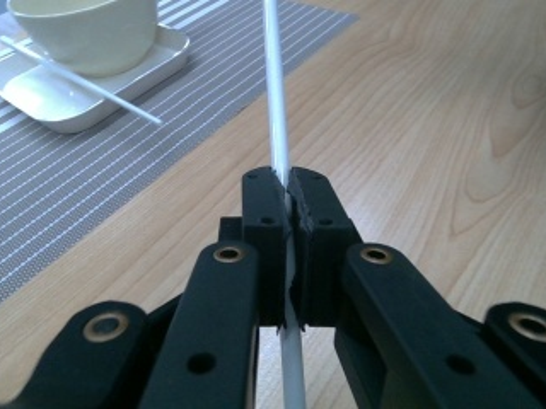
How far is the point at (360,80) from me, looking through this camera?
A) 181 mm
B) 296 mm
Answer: B)
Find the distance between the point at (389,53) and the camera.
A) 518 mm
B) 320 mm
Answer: B)
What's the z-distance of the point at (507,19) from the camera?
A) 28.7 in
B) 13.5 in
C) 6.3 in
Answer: B)
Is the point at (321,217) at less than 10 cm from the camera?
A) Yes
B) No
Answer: A)
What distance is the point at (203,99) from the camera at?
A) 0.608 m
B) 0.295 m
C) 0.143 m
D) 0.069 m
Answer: B)
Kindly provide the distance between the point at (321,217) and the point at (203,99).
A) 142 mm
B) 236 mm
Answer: B)
